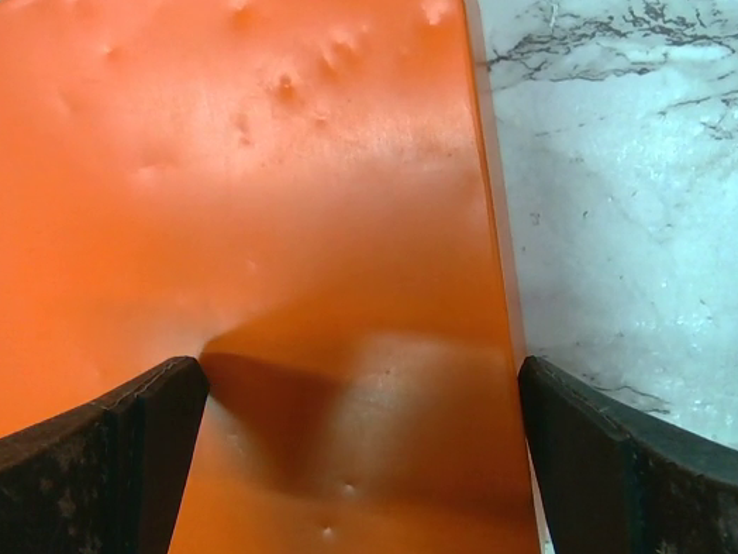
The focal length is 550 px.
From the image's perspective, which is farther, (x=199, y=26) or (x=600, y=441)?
(x=199, y=26)

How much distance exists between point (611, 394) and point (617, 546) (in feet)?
0.345

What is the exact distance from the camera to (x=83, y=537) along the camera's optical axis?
9.0 cm

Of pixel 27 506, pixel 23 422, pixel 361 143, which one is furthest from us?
pixel 23 422

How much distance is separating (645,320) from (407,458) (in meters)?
0.095

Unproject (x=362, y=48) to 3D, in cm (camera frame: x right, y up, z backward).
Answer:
(-0.1, 5.3, -13.1)

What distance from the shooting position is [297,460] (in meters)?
0.142

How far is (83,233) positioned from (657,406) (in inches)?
7.27

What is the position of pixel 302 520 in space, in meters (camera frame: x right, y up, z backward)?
(-0.018, -0.064, -0.143)

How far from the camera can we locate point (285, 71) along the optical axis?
137 mm

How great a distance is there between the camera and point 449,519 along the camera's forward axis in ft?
0.432

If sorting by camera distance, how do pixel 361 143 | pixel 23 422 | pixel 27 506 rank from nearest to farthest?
pixel 27 506
pixel 361 143
pixel 23 422

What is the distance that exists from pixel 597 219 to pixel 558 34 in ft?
0.194

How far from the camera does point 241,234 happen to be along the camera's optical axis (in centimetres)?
14.2

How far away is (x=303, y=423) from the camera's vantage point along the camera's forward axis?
141 mm

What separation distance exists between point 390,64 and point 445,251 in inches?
1.78

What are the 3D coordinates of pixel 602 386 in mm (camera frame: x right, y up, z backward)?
(79, -37, -183)

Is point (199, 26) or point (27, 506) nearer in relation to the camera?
point (27, 506)

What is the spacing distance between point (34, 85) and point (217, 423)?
10.8 centimetres

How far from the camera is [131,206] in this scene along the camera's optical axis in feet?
0.495

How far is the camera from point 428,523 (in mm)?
133

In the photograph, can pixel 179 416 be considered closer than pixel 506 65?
Yes

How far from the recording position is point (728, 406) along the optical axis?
171 mm
